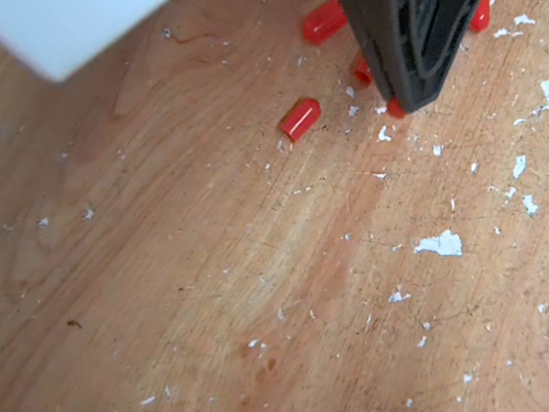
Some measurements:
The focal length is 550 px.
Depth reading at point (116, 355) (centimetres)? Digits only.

23.3

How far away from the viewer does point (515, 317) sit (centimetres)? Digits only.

19.2

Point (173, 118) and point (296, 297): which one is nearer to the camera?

point (296, 297)

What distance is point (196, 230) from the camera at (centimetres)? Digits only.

23.7

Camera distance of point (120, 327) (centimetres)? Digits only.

23.6

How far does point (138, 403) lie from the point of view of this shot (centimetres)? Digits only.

22.6

